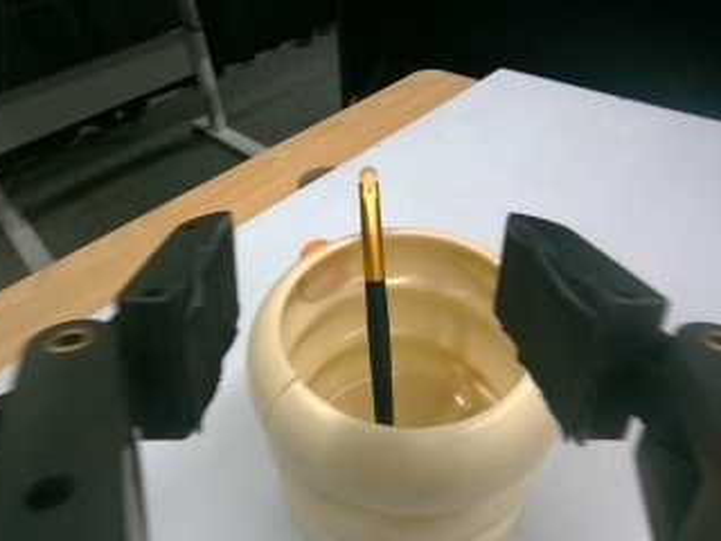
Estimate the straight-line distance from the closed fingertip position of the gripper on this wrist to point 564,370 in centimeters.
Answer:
4.3

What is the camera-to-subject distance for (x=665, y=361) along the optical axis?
7.2 centimetres

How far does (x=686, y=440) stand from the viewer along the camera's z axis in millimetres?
64

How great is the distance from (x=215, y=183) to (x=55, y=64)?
143.4cm

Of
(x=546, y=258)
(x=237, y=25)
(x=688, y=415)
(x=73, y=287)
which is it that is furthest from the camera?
(x=237, y=25)

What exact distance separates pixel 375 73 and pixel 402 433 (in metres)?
1.460

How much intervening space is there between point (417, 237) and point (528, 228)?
3.56 inches

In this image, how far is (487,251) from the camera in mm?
178

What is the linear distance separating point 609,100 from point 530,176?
0.157m

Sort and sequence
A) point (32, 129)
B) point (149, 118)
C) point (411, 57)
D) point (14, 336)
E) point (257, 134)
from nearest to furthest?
1. point (14, 336)
2. point (411, 57)
3. point (32, 129)
4. point (257, 134)
5. point (149, 118)

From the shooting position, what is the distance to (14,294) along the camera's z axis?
341 millimetres

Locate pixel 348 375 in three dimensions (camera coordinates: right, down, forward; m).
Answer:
(-0.006, 0.049, 0.229)

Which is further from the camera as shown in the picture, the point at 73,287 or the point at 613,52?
the point at 613,52

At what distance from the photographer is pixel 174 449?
0.229 metres

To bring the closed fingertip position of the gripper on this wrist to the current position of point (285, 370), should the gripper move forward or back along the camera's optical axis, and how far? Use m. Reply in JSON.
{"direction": "forward", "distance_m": 0.029}

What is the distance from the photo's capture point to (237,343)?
0.907ft

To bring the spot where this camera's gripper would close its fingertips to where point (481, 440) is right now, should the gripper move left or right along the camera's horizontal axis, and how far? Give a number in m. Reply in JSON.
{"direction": "right", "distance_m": 0.027}

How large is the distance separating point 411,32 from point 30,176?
1.438 m

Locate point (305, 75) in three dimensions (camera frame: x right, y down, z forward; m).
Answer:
(-0.255, -0.891, 2.222)

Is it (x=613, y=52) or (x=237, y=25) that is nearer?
(x=613, y=52)

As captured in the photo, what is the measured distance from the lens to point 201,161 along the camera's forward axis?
1729 millimetres

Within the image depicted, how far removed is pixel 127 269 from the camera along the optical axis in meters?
0.353

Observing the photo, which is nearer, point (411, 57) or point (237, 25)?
point (411, 57)

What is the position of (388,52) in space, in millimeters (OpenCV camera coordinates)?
(77, -607, 1369)

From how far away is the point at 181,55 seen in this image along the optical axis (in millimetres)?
1591

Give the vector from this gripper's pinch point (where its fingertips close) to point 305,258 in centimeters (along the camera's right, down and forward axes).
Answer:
(-2.5, -0.7, 6.8)

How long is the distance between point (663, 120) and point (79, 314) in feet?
1.613
